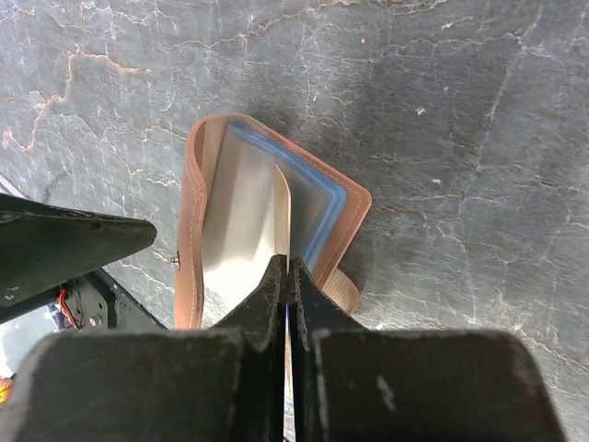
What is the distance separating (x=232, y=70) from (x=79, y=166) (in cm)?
18.8

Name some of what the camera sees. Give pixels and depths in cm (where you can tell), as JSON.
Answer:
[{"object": "card holder", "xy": [192, 221]}, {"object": "light blue card", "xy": [324, 210], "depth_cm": 15.1}]

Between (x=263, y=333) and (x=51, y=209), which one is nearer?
(x=263, y=333)

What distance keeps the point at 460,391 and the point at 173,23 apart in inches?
8.20

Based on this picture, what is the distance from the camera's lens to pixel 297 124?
0.526ft

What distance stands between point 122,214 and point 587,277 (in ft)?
0.904

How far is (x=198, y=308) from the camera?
0.153 meters

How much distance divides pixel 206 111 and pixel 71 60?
0.137 metres

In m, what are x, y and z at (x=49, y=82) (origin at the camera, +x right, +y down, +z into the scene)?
(-0.190, -0.109, 0.278)

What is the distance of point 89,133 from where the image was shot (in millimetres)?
266

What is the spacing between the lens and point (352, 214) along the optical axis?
153mm

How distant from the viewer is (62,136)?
293mm

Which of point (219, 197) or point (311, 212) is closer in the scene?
point (311, 212)

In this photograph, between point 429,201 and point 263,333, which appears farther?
point 429,201

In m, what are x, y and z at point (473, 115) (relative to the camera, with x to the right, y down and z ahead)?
(0.061, -0.036, 0.120)

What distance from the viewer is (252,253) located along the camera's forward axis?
0.182 meters

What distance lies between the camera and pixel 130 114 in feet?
0.754

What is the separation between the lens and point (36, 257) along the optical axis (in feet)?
0.443
